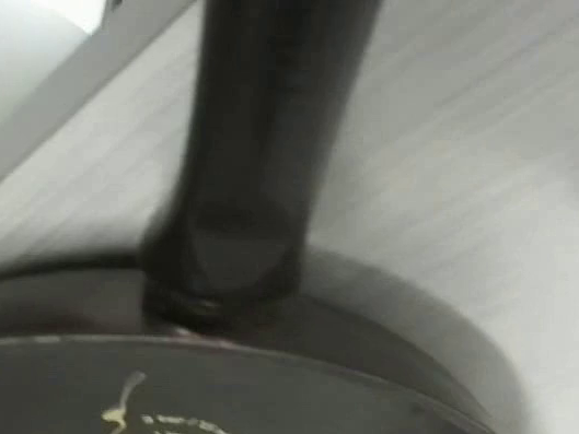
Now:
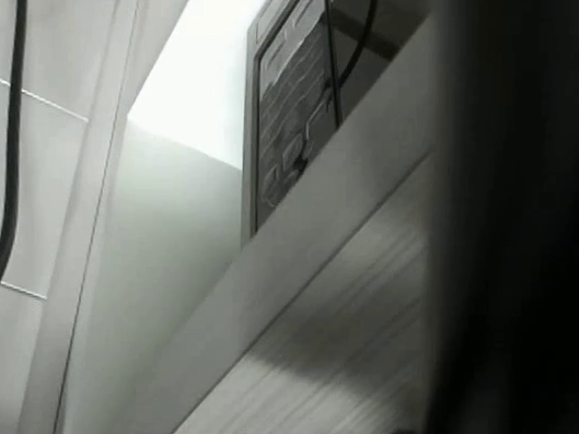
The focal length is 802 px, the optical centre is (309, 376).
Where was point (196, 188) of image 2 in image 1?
[52, 49]
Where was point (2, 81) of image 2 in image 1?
out of view
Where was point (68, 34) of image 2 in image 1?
out of view
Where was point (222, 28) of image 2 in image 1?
out of view
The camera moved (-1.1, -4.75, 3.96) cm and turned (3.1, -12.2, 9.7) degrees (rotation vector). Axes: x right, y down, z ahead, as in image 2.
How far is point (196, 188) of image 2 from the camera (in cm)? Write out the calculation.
In image 1: (52, 49)
Lens distortion: small
Without the rotation = (52, 49) rotated by (-3.1, 12.2, -9.7) degrees = (189, 144)
Disparity in y = 144 - 188 = -44 px
Pixels from centre = 144 - 376 = -232 px
Depth = (focal length · move down - pixels from centre · move ahead) / disparity = (802 · (-4.75) - (-232) · 3.96) / (-44) = (-3809.5 - (-918.72)) / (-44) = -2890.78 / (-44) = 65.7 cm
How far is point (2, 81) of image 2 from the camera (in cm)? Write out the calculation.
In image 1: out of view, so can't triangulate
Depth by eye ≈ 62.9 cm
